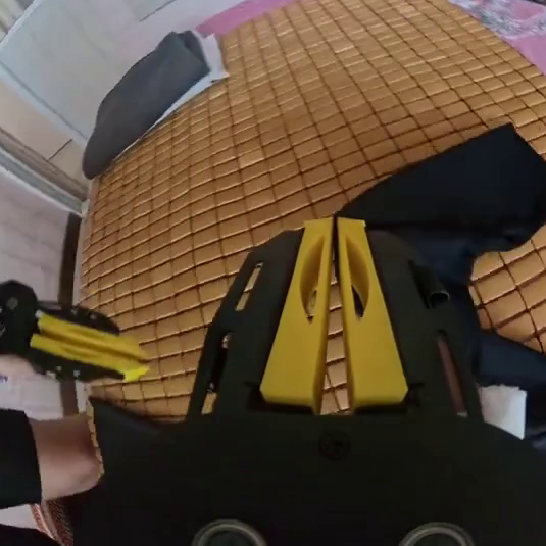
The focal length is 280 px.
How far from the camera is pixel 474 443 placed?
42 millimetres

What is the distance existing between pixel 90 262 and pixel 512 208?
2.274 ft

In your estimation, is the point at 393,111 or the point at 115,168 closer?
the point at 393,111

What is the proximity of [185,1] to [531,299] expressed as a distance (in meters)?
1.044

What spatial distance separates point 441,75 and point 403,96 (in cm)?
8.0

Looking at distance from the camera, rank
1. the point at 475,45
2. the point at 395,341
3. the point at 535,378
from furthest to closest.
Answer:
the point at 475,45 → the point at 535,378 → the point at 395,341

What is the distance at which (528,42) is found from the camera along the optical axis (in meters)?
0.244

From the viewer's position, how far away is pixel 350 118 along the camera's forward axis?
1.153 feet

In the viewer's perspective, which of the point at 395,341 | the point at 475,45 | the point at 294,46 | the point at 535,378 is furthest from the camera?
the point at 294,46

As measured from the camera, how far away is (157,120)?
525 millimetres

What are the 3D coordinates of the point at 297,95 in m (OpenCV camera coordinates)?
(0.030, -0.287, 0.405)

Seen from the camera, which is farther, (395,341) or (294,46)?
(294,46)

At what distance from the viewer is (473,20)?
0.975ft

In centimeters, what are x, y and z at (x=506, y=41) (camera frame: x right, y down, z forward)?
(38.9, -39.1, 26.3)

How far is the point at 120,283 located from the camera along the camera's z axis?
18.17 inches

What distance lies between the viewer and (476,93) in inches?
10.89

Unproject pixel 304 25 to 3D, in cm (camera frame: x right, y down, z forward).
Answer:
(4.1, -52.2, 45.6)

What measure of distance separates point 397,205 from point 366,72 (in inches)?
9.92

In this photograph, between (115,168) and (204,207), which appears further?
(115,168)

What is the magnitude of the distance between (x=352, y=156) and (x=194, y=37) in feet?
1.739

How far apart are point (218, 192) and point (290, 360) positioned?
0.385m

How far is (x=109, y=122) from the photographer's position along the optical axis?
0.567m

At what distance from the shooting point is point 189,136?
48.7cm
